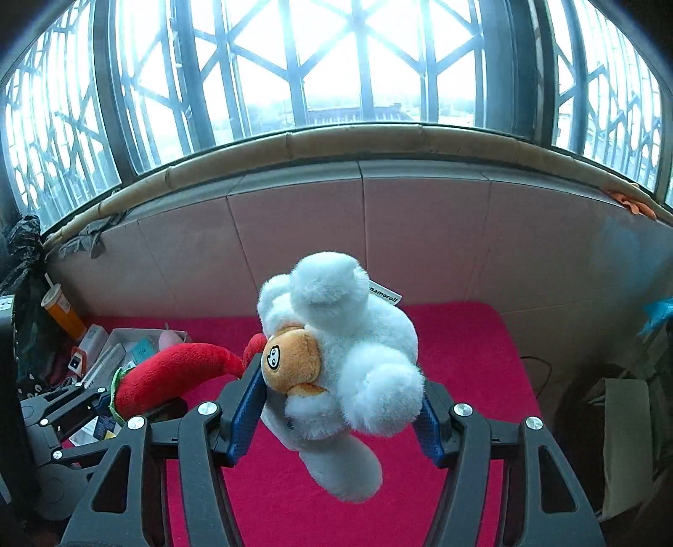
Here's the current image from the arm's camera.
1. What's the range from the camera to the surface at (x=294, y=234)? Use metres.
Measured from the camera, the surface at (x=294, y=234) is 0.384 metres away.
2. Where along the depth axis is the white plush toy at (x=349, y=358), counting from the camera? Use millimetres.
The white plush toy at (x=349, y=358) appears at a camera distance of 77 millimetres.
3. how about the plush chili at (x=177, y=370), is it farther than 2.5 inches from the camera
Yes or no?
Yes.
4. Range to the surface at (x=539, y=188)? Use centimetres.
The surface at (x=539, y=188) sits 30.0 centimetres from the camera.
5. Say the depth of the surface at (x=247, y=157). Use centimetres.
The camera is separated from the surface at (x=247, y=157) by 33.7 centimetres.
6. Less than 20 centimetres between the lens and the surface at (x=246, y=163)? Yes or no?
No.
